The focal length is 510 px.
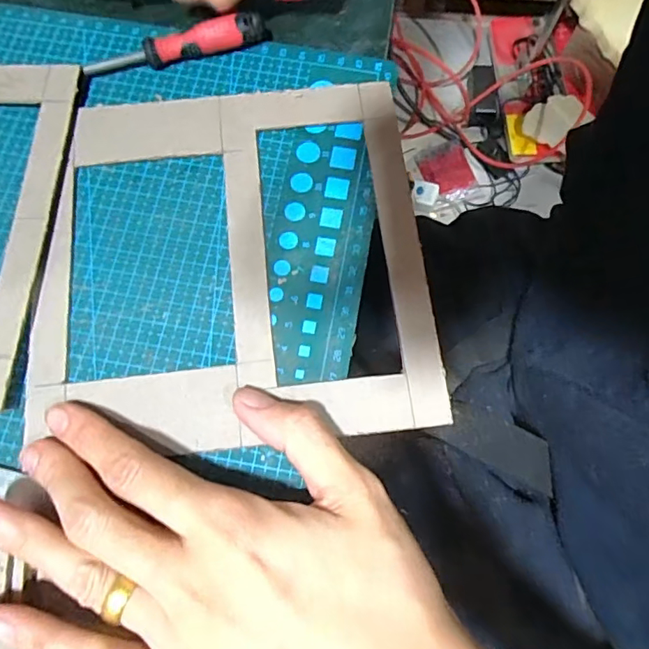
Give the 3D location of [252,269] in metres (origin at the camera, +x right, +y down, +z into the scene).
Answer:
(-0.031, -0.024, 0.224)

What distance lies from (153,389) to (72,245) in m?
0.079

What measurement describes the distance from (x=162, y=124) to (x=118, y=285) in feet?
0.278

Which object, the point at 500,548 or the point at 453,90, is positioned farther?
the point at 453,90

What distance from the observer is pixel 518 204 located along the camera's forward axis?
1105mm

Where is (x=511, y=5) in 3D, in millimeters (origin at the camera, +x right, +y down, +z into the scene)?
(428, -729, 1171)

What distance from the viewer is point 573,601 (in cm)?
31.3

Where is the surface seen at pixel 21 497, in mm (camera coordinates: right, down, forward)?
(-113, 65, 192)

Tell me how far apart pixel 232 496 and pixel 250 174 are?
0.146 metres

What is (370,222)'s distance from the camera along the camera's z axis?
23.6cm

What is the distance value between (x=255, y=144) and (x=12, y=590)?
206mm

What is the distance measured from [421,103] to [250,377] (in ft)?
3.710

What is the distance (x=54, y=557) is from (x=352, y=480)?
4.00 inches

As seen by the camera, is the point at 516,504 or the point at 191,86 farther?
the point at 516,504

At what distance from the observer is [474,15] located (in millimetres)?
1248

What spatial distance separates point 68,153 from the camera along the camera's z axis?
0.241 m

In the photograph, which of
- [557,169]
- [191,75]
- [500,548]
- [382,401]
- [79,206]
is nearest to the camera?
[382,401]

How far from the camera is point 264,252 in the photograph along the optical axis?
0.751ft

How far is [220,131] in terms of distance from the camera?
0.247 metres

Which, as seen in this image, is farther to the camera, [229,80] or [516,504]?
[516,504]

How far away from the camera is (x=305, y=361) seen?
21.4 cm

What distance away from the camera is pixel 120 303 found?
223 millimetres

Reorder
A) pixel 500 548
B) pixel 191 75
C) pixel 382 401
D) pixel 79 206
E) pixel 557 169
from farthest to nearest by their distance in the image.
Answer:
pixel 557 169 > pixel 500 548 > pixel 191 75 > pixel 79 206 > pixel 382 401
